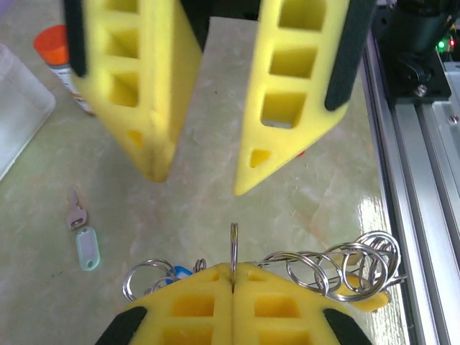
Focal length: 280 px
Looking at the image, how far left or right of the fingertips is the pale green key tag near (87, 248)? left by 15.8 cm
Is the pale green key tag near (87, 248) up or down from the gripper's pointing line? down
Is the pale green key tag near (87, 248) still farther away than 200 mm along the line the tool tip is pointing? no
